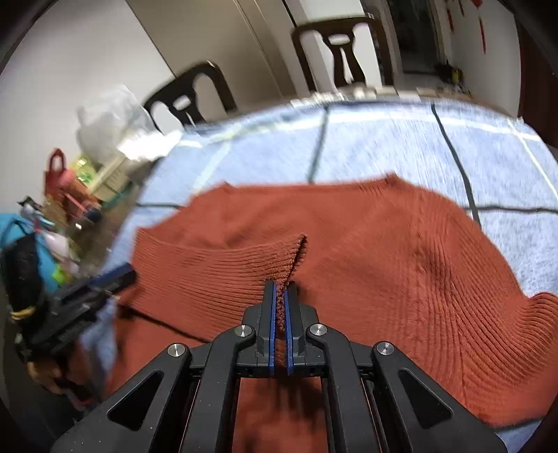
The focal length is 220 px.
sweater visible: Yes
